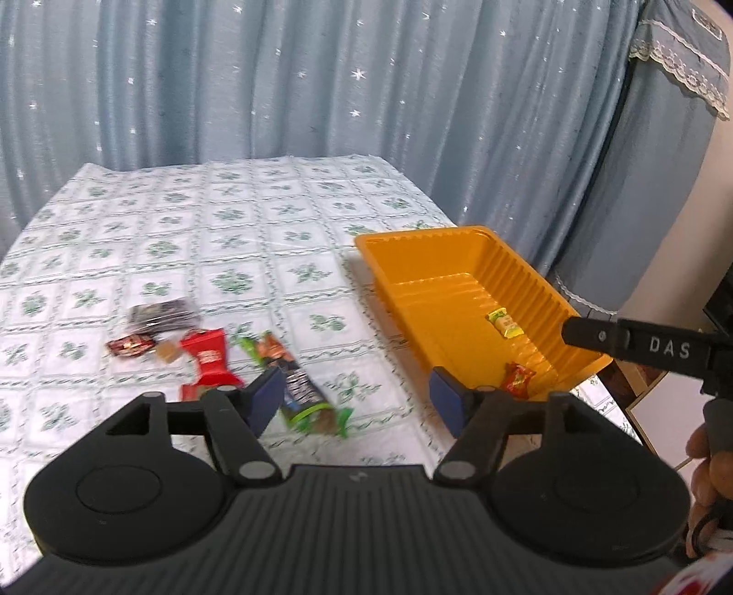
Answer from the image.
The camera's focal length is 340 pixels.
Operator: I need to know which is nearer the camera, the flowered tablecloth near (206, 238) or the green-edged bar near (302, 393).
Robot: The green-edged bar.
Operator: How far from the camera would you say the point at (243, 228) is? Measure in centimetres. No need to be exact.
Robot: 50 centimeters.
Operator: At what distance from the camera does the red bow-shaped wrapper near (208, 361) appear? Measure in centimetres. No need to be exact.
Robot: 29 centimeters.
Operator: What's the distance from my viewpoint to the tan cube-like sweet near (166, 351)? Measure in centimetres. No need to be exact.
Robot: 30 centimeters.
Operator: Is the point at (422, 51) located more distant from the camera compared to the small dark-red packet near (130, 343)? Reply YES or NO.
Robot: YES.
Operator: Give me the depth of the dark blurred pouch near (162, 313). Measure in centimetres. No need to be exact.
Robot: 32 centimeters.
Operator: Along the viewing direction, how far away is the point at (94, 366)? Measure in centimetres. No need to be exact.
Robot: 28 centimeters.
